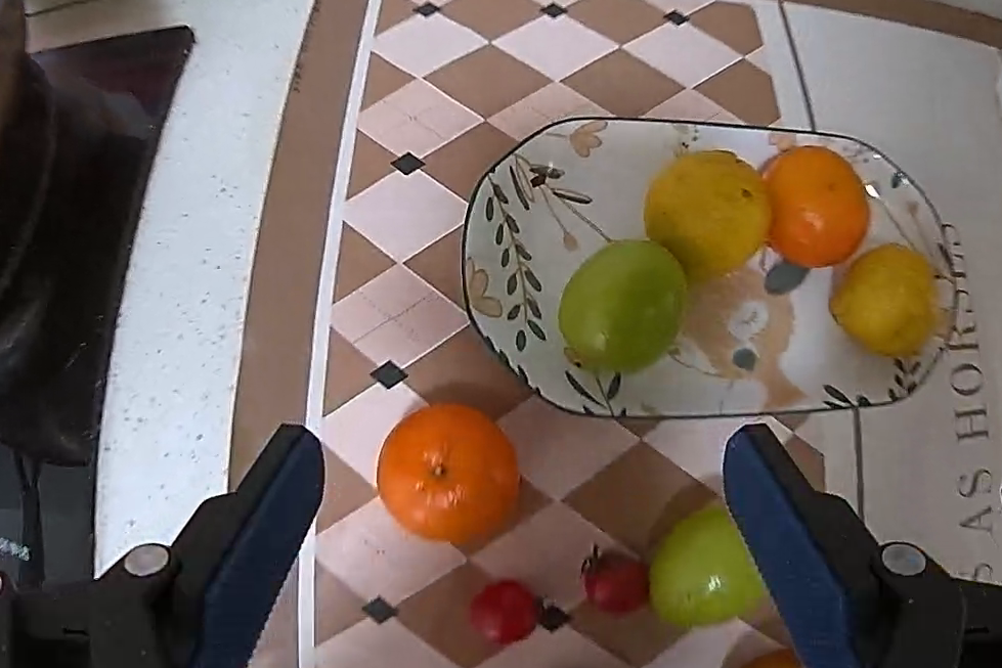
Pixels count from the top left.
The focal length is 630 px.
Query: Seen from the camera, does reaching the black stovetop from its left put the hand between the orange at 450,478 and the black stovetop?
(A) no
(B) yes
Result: (A)
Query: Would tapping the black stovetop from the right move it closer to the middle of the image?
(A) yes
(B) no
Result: (B)
